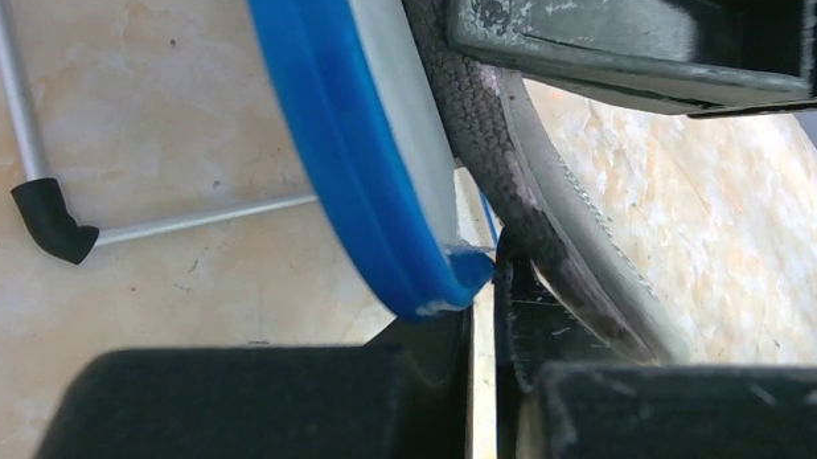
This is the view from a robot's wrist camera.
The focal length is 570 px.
Query: Point to the thin metal stand leg.
Result: [37, 185]
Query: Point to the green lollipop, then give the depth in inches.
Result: not in this picture
